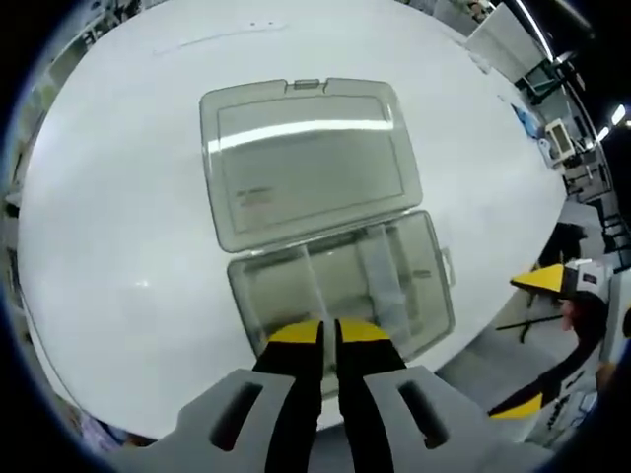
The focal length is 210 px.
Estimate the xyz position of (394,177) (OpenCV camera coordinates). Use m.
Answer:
(0.061, -0.045, 0.168)

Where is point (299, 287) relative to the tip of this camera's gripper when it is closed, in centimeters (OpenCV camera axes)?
(-1.9, -0.1, 5.0)

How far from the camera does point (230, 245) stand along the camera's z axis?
0.415 feet

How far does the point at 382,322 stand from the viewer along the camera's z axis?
0.183 meters

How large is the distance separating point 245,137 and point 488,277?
0.347 m

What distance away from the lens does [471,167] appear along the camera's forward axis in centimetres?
26.8

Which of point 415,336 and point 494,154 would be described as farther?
point 494,154

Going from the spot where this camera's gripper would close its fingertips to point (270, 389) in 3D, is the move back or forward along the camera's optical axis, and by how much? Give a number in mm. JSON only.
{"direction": "back", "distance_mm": 75}

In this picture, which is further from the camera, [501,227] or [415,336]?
[501,227]

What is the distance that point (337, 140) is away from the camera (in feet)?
0.507

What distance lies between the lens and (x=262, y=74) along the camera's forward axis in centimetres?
20.9

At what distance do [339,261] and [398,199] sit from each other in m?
0.075

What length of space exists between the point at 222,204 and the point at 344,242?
0.111 m

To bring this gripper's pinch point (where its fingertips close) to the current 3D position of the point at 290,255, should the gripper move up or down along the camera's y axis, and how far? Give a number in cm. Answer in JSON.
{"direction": "up", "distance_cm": 2.8}

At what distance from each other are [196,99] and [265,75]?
9.3cm

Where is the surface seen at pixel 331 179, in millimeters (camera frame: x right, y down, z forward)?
(6, -37, 154)

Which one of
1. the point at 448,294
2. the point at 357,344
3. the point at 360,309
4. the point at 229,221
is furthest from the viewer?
the point at 360,309

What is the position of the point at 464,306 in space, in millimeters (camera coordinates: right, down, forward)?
(184, 101, 215)

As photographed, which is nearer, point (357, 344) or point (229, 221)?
point (357, 344)

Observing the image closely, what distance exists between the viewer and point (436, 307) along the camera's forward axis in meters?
0.165

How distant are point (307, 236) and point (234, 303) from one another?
0.292 ft

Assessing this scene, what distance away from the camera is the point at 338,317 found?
17.7 centimetres

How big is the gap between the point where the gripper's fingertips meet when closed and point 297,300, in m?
0.053

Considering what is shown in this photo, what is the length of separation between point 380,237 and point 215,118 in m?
0.149

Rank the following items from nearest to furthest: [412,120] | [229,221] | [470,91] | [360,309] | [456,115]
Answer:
[229,221] → [360,309] → [412,120] → [456,115] → [470,91]

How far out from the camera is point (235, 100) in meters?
0.123

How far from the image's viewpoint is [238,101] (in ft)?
0.407
